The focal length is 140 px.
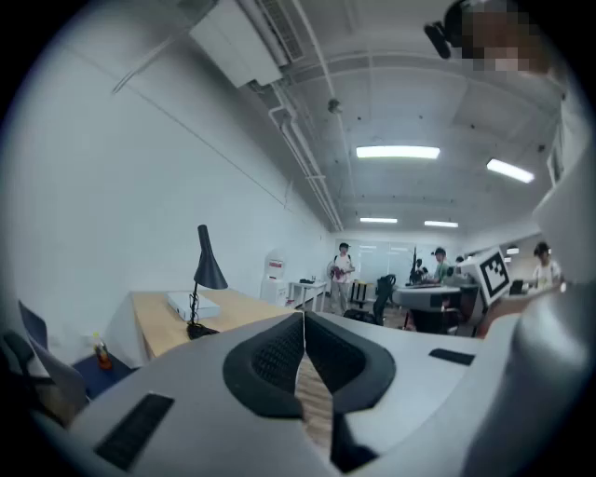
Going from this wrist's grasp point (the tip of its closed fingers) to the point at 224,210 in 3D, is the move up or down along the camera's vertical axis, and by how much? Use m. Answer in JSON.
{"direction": "up", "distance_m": 0.373}

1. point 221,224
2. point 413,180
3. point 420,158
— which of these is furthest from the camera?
point 413,180

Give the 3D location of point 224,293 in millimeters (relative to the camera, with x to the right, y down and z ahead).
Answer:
(-723, 527, 1219)

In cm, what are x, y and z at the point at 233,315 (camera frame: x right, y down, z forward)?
(-43.6, 50.0, 81.0)

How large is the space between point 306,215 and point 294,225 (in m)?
0.660

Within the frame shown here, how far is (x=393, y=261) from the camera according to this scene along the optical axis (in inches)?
172.28

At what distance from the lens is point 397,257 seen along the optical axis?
435.4 cm

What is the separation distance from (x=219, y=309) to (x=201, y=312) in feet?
0.413

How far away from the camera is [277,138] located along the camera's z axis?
6.856 ft

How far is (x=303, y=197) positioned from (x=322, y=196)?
44.9 cm

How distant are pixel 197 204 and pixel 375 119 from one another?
282.5cm

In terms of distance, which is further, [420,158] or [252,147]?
[420,158]

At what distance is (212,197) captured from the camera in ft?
4.079

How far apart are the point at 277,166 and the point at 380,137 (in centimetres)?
198.7

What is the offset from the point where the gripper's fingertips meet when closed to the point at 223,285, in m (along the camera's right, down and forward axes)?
(-0.323, 0.136, 0.413)

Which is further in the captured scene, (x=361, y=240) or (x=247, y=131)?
(x=361, y=240)

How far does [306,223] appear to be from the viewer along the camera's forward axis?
11.126 ft

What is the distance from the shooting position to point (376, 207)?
178.90 inches

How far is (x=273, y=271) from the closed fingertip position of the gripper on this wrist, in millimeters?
1991

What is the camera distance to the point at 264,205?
196.3cm

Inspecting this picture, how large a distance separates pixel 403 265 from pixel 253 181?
5185mm

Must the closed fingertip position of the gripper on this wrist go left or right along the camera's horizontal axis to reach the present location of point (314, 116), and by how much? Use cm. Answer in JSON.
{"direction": "right", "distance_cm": 25.3}

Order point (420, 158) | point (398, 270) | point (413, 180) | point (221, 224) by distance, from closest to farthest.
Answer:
1. point (221, 224)
2. point (420, 158)
3. point (413, 180)
4. point (398, 270)

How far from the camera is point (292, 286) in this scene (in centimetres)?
269.6

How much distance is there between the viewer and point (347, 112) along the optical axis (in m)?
1.754

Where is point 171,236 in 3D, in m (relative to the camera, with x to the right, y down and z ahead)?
(-1.049, -0.030, 0.919)

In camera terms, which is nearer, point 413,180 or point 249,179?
point 249,179
